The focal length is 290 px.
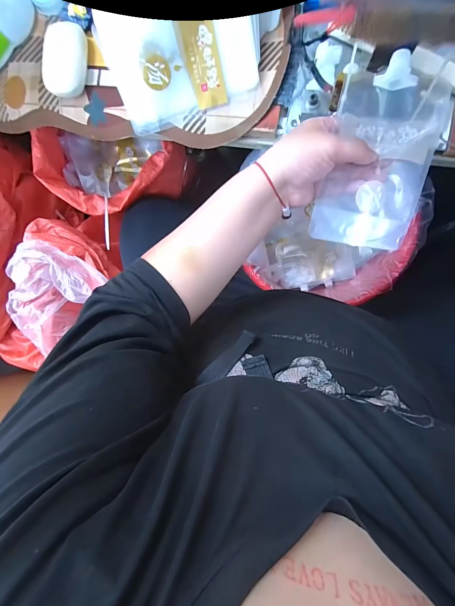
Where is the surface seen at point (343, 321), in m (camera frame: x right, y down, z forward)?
(0.147, 0.023, 0.366)

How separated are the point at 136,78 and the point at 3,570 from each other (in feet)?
1.54

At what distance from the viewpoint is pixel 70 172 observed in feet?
1.96

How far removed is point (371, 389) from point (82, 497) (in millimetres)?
254

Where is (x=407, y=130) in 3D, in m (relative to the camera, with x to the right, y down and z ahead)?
(0.190, -0.183, 0.304)

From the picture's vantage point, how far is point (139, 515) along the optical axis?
0.15 metres

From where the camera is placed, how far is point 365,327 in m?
0.36

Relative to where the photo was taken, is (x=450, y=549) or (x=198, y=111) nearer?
(x=450, y=549)

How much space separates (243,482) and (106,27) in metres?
0.49

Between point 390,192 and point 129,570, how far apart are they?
37.7 centimetres

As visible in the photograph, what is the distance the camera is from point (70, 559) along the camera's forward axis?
0.420ft

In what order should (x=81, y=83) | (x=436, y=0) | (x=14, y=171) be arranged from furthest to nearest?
(x=14, y=171) → (x=81, y=83) → (x=436, y=0)

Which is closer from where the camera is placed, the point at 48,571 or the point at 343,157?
the point at 48,571

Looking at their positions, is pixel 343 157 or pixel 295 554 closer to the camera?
pixel 295 554

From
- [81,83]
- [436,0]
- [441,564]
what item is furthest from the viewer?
[81,83]

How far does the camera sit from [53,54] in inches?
14.83

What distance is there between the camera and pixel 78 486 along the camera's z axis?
0.492ft

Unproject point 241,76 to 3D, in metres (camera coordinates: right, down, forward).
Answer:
(0.018, -0.289, 0.366)

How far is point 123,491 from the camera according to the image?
0.517 feet

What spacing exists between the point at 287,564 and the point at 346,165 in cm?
34.9

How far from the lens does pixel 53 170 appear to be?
52.6cm

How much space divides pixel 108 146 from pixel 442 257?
2.393 ft

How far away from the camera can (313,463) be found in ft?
0.64
